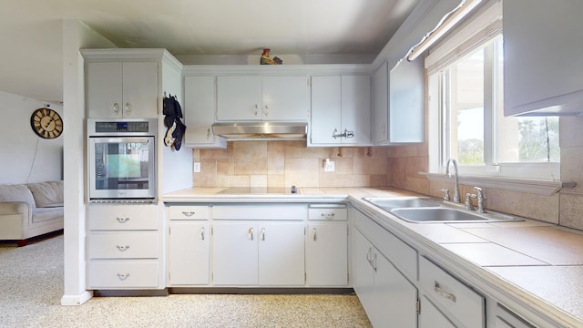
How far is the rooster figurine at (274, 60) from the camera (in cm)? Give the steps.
Edges: (259, 60), (282, 60)
Physical size ≈ 23.8 cm
Size in pixels = 282 - 259 = 23 px
Focal length ≈ 250 px
Distance = focal length × physical size / size in pixels = 250 × 23.8 / 23 = 258.7 cm
